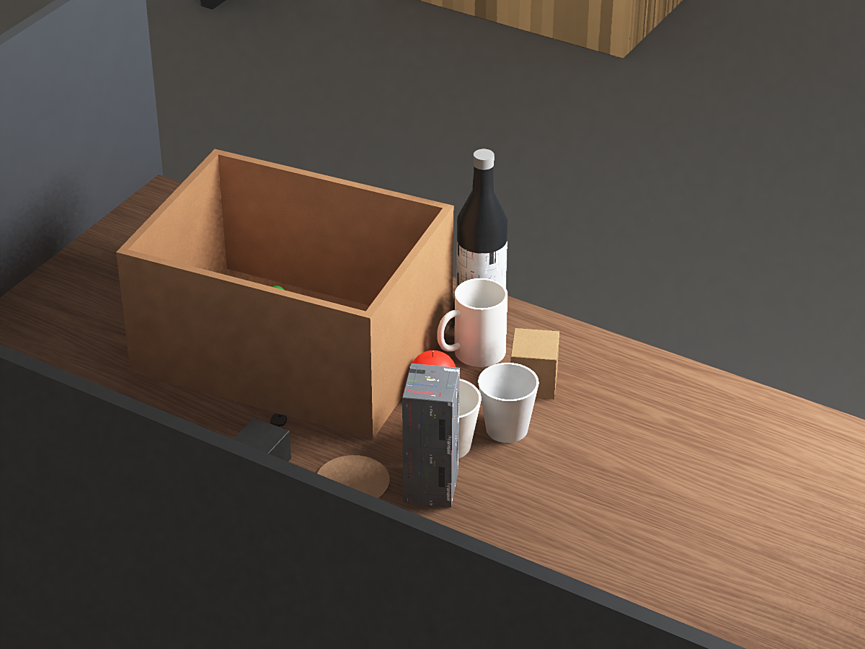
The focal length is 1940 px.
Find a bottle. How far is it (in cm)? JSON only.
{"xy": [481, 227], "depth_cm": 287.3}
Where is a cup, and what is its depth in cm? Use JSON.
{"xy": [507, 400], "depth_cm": 272.0}
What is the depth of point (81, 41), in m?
3.034
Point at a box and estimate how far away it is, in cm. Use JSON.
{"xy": [538, 357], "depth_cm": 281.9}
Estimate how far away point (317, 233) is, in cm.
299.5
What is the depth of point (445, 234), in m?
2.868
